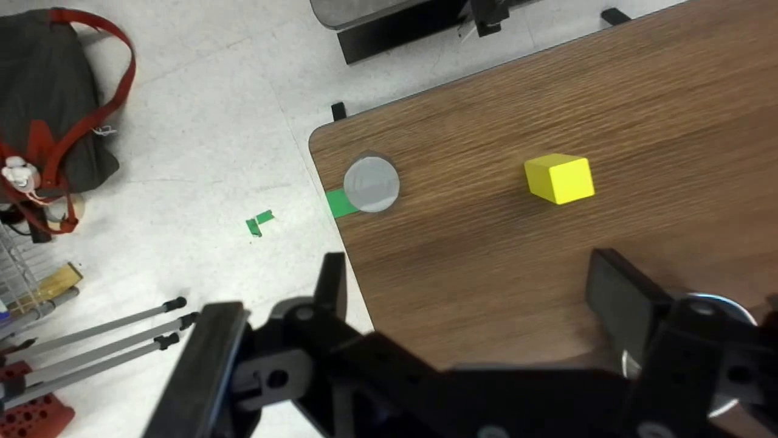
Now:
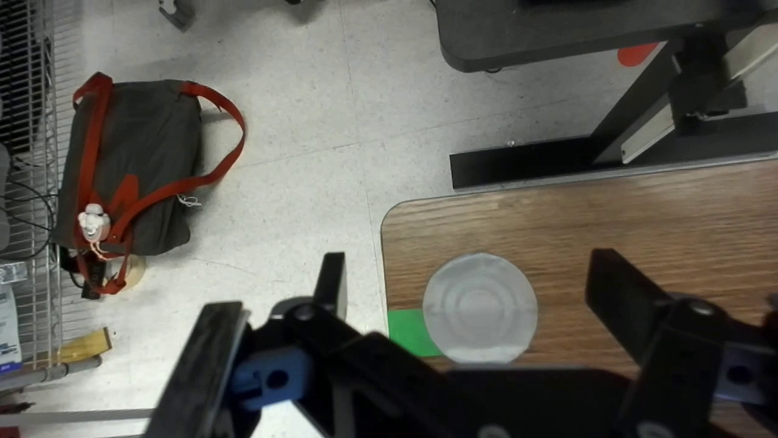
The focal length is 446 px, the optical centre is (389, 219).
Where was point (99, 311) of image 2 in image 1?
[56, 250]
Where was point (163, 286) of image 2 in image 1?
[109, 214]
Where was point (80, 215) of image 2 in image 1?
[4, 171]
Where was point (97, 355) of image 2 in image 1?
[72, 286]
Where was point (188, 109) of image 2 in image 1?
[66, 39]
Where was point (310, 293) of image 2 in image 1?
[248, 185]
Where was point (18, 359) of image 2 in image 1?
[3, 309]
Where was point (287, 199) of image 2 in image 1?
[198, 106]
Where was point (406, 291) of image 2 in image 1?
[333, 180]
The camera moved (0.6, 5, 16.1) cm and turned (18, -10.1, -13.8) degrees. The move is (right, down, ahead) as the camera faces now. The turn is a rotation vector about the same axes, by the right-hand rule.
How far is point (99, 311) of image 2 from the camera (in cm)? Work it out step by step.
Same point in image 1: (56, 250)
Lens distortion: small
With the camera's turn undone = (56, 250) rotated by (-18, 10.1, 13.8) degrees = (140, 317)
Parallax in x = 140 - 99 = 41 px
Pixels from centre = 140 - 389 = -249 px
Depth = (focal length · move right - pixels from centre · move ahead) / parallax = (446 · 0.6 - (-249) · 16.1) / 41 = (267.6 - (-4008.9)) / 41 = 4276.5 / 41 = 104.3 cm
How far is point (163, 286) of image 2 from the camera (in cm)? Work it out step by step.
Same point in image 1: (109, 214)
Lens distortion: small
With the camera's turn undone = (109, 214) rotated by (-18, 10.1, 13.8) degrees = (196, 296)
Parallax in x = 196 - 163 = 33 px
Pixels from centre = 196 - 389 = -193 px
Depth = (focal length · move right - pixels from centre · move ahead) / parallax = (446 · 0.6 - (-193) · 16.1) / 33 = (267.6 - (-3107.3)) / 33 = 3374.9 / 33 = 102.3 cm
